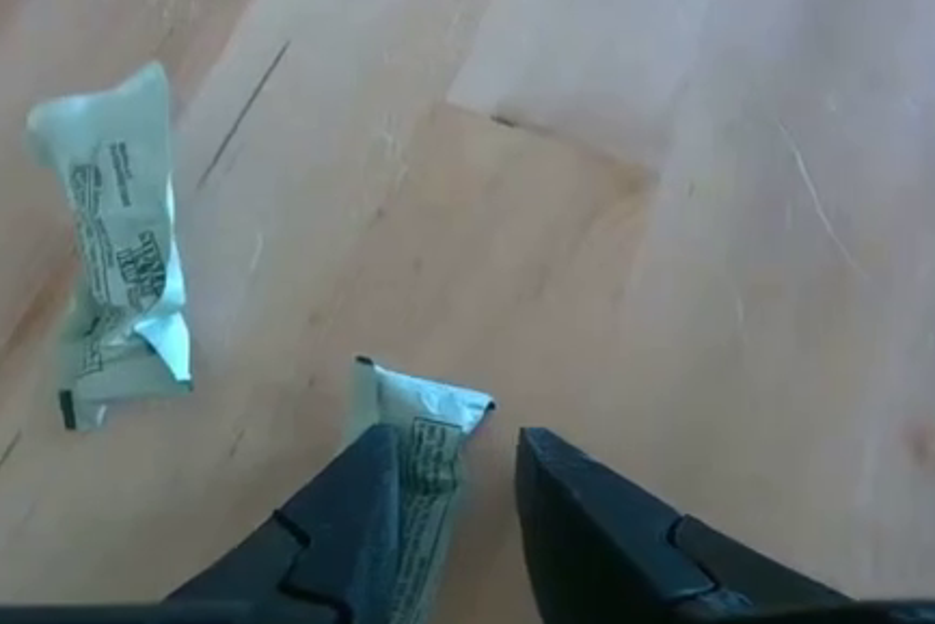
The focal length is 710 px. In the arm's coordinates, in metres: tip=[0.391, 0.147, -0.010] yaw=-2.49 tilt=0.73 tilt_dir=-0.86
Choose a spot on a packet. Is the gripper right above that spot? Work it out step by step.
Packet: pixel (415, 428)
Spot straight below the gripper: (477, 465)
Offset right in the image ≈ -0.010 m
Offset up in the image ≈ 0.004 m
Image right, in the arm's axes = (cos(yaw), sin(yaw)) = (cos(-2.49), sin(-2.49)) = (-0.795, -0.606)
Image up, in the arm's axes = (-sin(yaw), cos(yaw)) = (0.606, -0.795)
Move = offset right × image right + offset up × image up = -0.010 × (-0.795, -0.606) + 0.004 × (0.606, -0.795) = (0.010, 0.003) m
Target = tip + move = (0.391, 0.147) + (0.010, 0.003) = (0.401, 0.150) m
Distance to move = √(0.010² + 0.003²) = 0.010 m
Lined up (within 0.02 m)? 0.010 < 0.02, so yes
